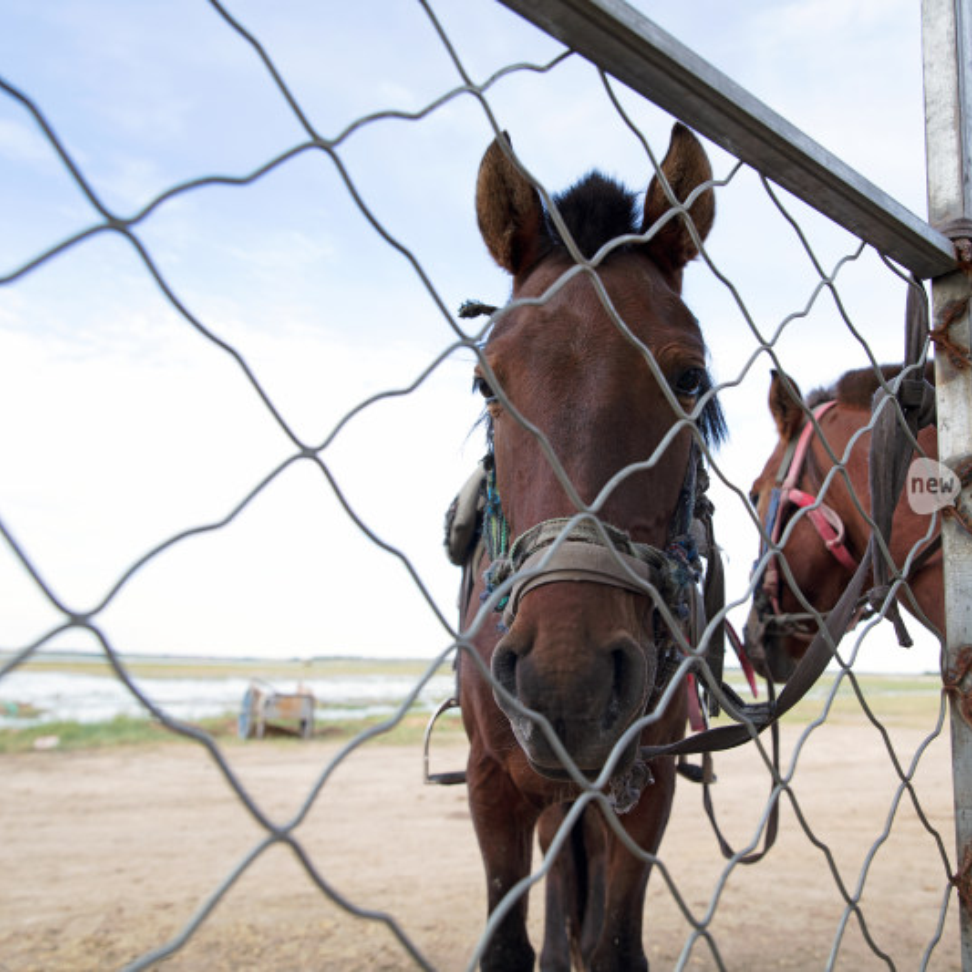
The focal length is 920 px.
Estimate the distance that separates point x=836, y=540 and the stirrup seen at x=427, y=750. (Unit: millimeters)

742 mm

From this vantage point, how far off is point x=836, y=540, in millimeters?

1395 mm

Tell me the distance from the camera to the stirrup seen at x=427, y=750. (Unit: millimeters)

1513 mm

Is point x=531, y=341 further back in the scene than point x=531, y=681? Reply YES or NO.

YES

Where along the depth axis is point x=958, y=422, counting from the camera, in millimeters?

839 mm

